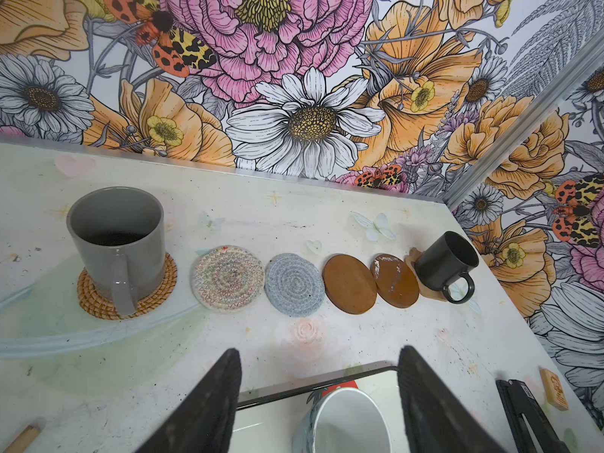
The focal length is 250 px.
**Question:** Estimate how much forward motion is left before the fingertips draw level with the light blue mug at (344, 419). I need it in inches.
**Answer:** 4.0 in

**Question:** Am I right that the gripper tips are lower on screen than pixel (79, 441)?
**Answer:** no

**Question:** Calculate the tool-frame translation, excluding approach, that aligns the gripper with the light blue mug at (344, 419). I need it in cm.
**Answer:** 2.9 cm right, then 23.6 cm down

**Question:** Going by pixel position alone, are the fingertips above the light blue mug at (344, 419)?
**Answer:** yes

